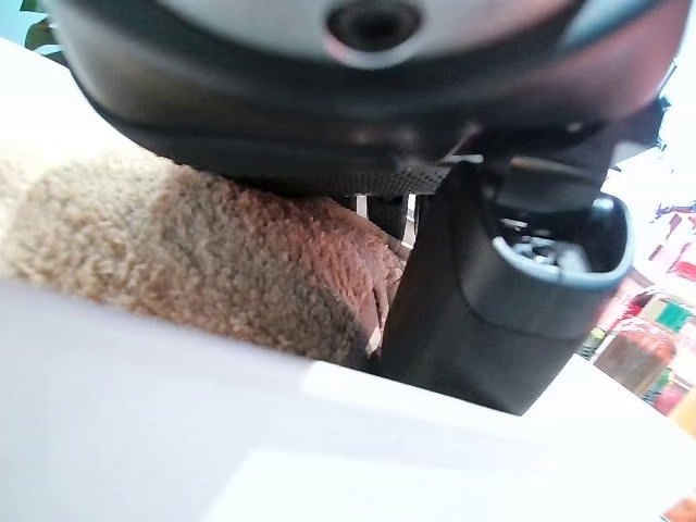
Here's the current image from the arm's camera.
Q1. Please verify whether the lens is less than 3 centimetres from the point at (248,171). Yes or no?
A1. No

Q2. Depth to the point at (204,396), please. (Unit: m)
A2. 0.047 metres.

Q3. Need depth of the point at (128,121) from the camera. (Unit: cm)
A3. Roughly 5.5 centimetres from the viewpoint.

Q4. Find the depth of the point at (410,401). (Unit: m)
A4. It's 0.059 metres away.

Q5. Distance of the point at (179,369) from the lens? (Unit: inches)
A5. Around 1.8 inches.

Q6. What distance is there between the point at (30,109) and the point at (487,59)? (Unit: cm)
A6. I'd say 13.2 centimetres.

